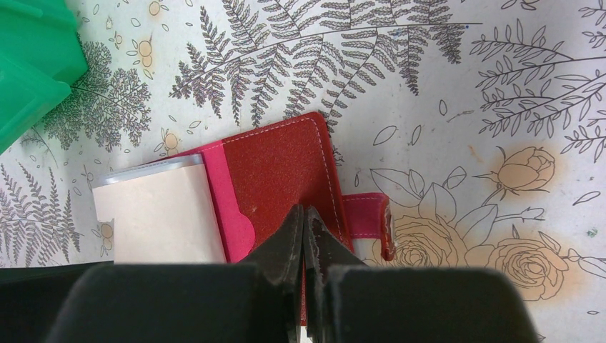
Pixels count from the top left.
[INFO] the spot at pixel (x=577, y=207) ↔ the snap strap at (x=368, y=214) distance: 0.078 meters
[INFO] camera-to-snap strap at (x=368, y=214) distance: 0.144 meters
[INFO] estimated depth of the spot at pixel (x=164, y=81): 0.186 meters
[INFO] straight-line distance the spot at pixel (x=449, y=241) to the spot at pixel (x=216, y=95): 0.139 meters
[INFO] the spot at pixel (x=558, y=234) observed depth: 0.117 meters
